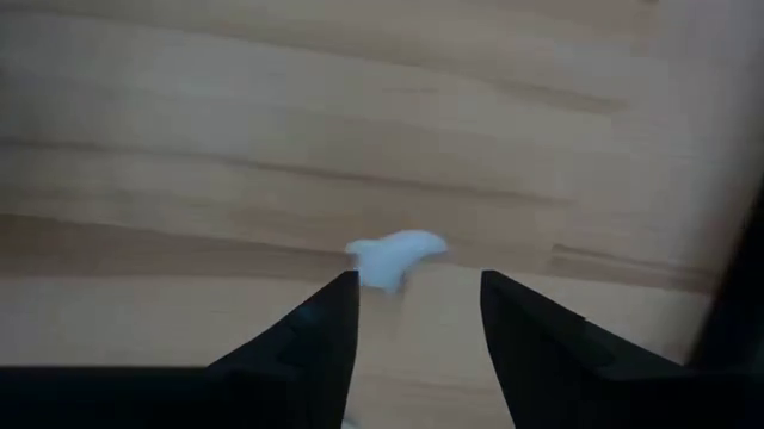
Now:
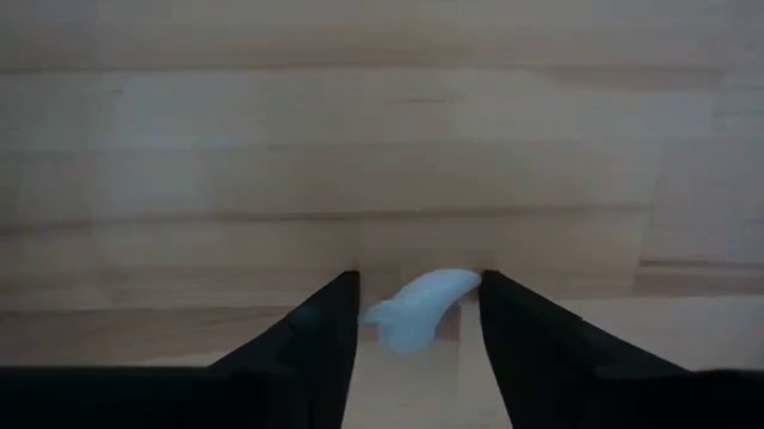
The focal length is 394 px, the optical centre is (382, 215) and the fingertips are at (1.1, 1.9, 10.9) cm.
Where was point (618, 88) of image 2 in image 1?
[551, 106]
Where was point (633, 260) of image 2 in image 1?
[549, 244]
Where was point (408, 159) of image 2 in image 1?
[389, 136]
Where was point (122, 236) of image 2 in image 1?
[134, 163]
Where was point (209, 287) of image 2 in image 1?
[205, 219]
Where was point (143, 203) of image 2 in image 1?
[159, 138]
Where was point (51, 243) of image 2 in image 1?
[66, 160]
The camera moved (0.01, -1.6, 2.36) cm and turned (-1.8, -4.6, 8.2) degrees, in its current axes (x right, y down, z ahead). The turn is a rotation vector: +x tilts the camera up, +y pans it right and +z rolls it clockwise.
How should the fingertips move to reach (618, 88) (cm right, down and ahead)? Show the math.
Match in image 1: (551, 106)
Lens distortion: small
Corrected for the turn = (551, 106) rotated by (1.8, 4.6, -8.2) degrees = (572, 62)
Shift in x = 572 - 618 = -46 px
Pixels from centre = 572 - 382 = 190 px
Depth = (focal length × move right - pixels from centre × move ahead) / shift = (394 × 0.01 - 190 × 2.36) / (-46) = (3.94 - 448.4) / (-46) = -444.46 / (-46) = 9.7 cm
Right of the camera ≈ 5.9 cm
Down from the camera ≈ -3.2 cm
Offset = (right, down, depth) - fingertips = (5.9, -3.2, 9.7) - (1.1, 1.9, 10.9) = (4.8, -5.1, -1.2) cm
If I closed now, would that point be between the fingertips? no
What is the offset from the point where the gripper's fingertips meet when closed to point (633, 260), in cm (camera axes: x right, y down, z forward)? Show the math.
Match in image 1: (549, 244)
Lens distortion: small
Corrected for the turn = (549, 244) rotated by (1.8, 4.6, -8.2) degrees = (589, 205)
Shift in y = 205 - 260 = -55 px
Pixels from centre = 205 - 215 = -10 px
Depth = (focal length × move down - pixels from centre × move ahead) / shift = (394 × (-1.6) - (-10) × 2.36) / (-55) = (-630.4 - (-23.6)) / (-55) = -606.8 / (-55) = 11.0 cm
Right of the camera = (x - centre x) × depth / focal length = (633 - 382) × 11.0 / 394 = 7.0 cm
Down from the camera = (y - centre y) × depth / focal length = (260 - 215) × 11.0 / 394 = 1.3 cm
Offset = (right, down, depth) - fingertips = (7.0, 1.3, 11.0) - (1.1, 1.9, 10.9) = (5.9, -0.6, 0.1) cm
If I closed now, would that point be between the fingertips? no
